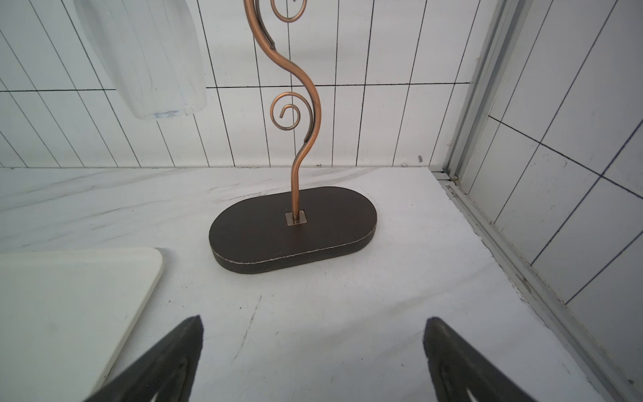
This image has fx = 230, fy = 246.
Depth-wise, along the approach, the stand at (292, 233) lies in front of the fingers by 6.6 inches.
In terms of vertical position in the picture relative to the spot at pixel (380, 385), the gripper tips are further up.
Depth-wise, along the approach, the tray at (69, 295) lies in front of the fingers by 4.1 inches.
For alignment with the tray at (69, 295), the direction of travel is left.
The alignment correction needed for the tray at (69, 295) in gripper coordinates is 10.1 inches left and 4.0 inches down.
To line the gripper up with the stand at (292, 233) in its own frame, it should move 1.0 inches left and 2.7 inches down.
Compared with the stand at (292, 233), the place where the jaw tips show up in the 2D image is lower.
